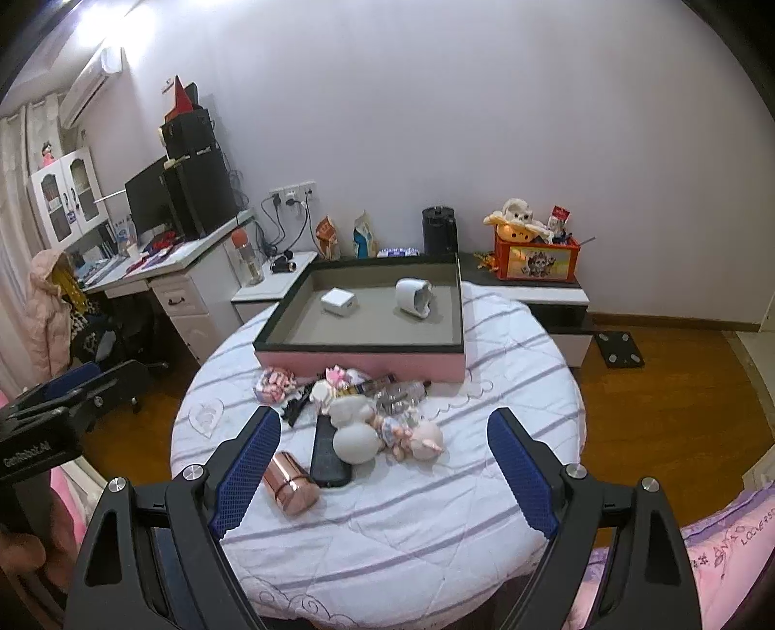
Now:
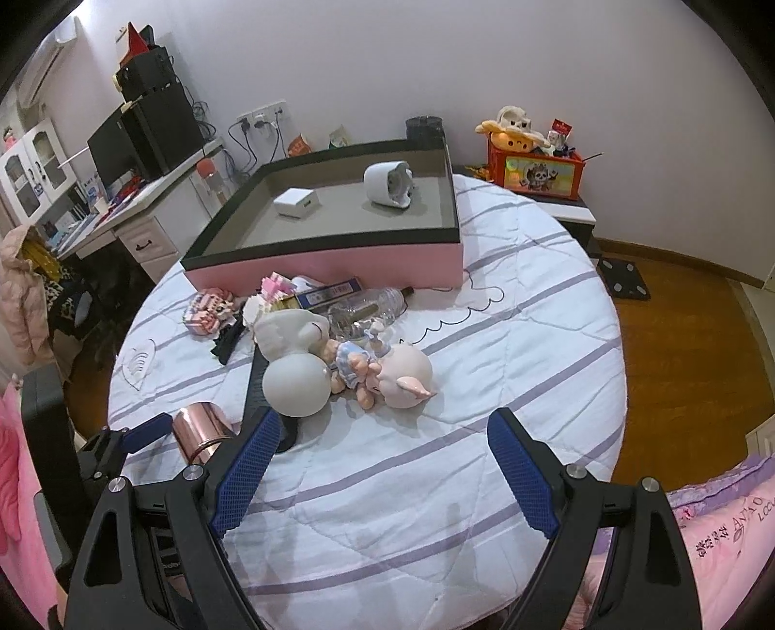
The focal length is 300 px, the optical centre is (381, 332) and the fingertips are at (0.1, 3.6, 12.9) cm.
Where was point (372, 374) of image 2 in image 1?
[406, 437]
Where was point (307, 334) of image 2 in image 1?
[365, 412]
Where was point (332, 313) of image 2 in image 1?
[378, 398]
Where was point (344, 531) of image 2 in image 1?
[384, 534]
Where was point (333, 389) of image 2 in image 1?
[379, 447]
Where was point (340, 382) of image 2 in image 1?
[383, 443]
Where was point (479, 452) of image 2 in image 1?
[471, 486]
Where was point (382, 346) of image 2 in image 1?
[413, 421]
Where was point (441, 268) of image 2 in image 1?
[450, 368]
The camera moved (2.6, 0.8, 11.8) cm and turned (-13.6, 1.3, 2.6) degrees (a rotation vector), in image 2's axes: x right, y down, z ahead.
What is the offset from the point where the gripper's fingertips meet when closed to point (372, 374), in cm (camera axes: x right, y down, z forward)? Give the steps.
Match in image 1: (406, 437)
Lens distortion: small
Without the rotation = (406, 437) rotated by (13.6, -1.3, -2.6) degrees = (401, 361)
Shift in x = 401 - 372 = 29 px
Pixels from centre = 401 - 381 = 20 px
Depth = (focal length * move right - pixels from centre * move ahead) / shift = (300 * 2.6 - 20 * 11.8) / 29 = (780 - 236) / 29 = 544 / 29 = 18.8 cm
Right of the camera = (x - centre x) * depth / focal length = (372 - 381) * 18.8 / 300 = -0.6 cm
Down from the camera = (y - centre y) * depth / focal length = (374 - 332) * 18.8 / 300 = 2.6 cm
Offset = (right, down, depth) - fingertips = (-0.6, 2.6, 18.8) - (0.1, 3.6, 12.9) = (-0.7, -1.0, 5.9) cm
Between the fingers? no
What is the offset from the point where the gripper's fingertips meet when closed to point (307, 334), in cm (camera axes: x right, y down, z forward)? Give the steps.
Match in image 1: (365, 412)
Lens distortion: small
Without the rotation = (365, 412) rotated by (13.6, -1.3, -2.6) degrees = (361, 340)
Shift in x = 361 - 307 = 54 px
Pixels from centre = 361 - 381 = -20 px
Depth = (focal length * move right - pixels from centre * move ahead) / shift = (300 * 2.6 - (-20) * 11.8) / 54 = (780 - (-236)) / 54 = 1016 / 54 = 18.8 cm
Right of the camera = (x - centre x) * depth / focal length = (307 - 381) * 18.8 / 300 = -4.6 cm
Down from the camera = (y - centre y) * depth / focal length = (334 - 332) * 18.8 / 300 = 0.1 cm
Offset = (right, down, depth) - fingertips = (-4.6, 0.1, 18.8) - (0.1, 3.6, 12.9) = (-4.7, -3.5, 5.9) cm
Between the fingers? no
